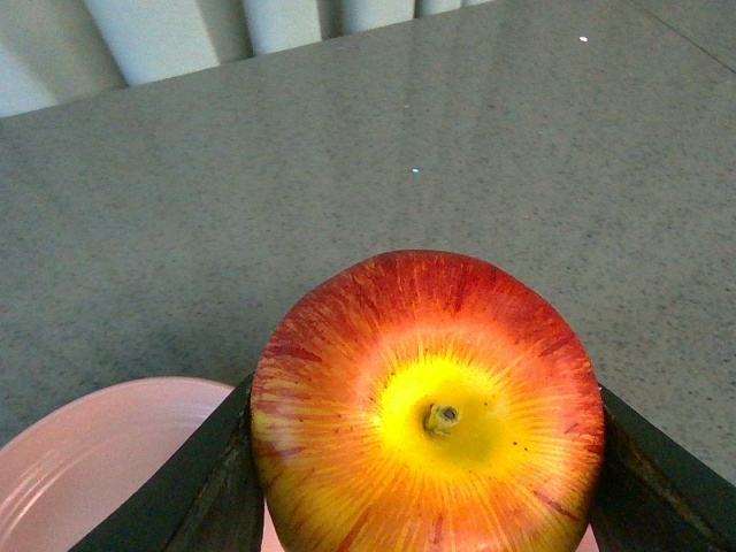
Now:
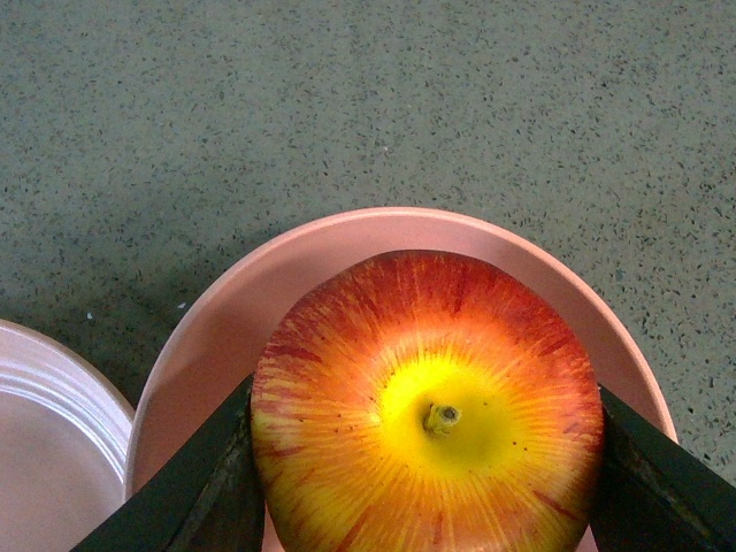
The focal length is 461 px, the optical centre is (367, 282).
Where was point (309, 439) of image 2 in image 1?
moved
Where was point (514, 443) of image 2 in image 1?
moved
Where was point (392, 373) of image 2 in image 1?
moved
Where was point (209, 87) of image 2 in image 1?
[324, 235]
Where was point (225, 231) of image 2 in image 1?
hidden
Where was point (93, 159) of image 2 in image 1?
[253, 282]
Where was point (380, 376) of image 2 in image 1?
moved
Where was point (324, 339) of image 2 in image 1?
moved
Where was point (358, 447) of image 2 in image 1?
moved
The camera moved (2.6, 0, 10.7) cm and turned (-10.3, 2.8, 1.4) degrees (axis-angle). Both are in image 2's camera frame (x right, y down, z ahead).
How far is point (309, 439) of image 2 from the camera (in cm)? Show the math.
Same point in image 1: it moved, so can't triangulate
Depth by eye ≈ 7.3 cm
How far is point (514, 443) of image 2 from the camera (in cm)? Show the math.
Same point in image 1: it moved, so can't triangulate
Depth by eye ≈ 7.4 cm
